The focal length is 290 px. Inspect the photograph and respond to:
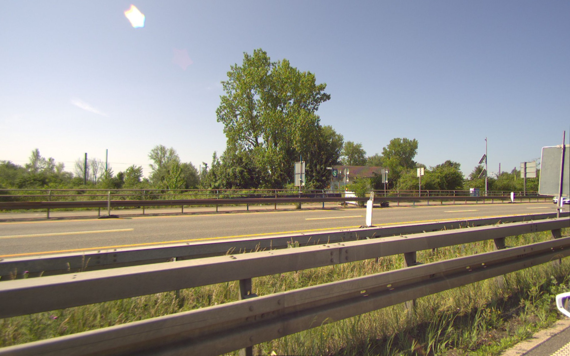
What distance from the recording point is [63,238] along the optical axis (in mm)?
9085

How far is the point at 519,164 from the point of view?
144ft

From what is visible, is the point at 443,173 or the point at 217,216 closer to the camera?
the point at 217,216

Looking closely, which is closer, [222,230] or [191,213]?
[222,230]

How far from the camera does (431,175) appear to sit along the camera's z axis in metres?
35.2

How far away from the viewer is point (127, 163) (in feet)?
180

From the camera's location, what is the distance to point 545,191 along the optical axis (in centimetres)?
1009

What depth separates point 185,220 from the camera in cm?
1315

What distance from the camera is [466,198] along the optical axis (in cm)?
3433

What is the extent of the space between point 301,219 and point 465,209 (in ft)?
45.8

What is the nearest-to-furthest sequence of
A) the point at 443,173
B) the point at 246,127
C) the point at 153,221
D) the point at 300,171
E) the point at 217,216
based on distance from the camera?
the point at 153,221
the point at 217,216
the point at 300,171
the point at 443,173
the point at 246,127

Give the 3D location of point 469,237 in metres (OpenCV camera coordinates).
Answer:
(2.36, 0.71, 3.79)

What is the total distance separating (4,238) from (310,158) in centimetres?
2425

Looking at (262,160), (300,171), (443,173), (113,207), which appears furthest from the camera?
(443,173)

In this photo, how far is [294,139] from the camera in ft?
88.4

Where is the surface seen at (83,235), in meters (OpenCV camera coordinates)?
(-6.52, 1.71, 9.34)

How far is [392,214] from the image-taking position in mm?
16740

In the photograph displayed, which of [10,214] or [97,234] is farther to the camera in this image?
[10,214]

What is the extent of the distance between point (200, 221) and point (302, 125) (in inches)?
722

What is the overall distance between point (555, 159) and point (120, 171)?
6737cm

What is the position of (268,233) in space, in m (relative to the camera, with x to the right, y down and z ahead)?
(-0.67, 1.86, 10.49)

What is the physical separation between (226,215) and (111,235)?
6.05m

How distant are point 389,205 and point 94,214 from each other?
774 inches
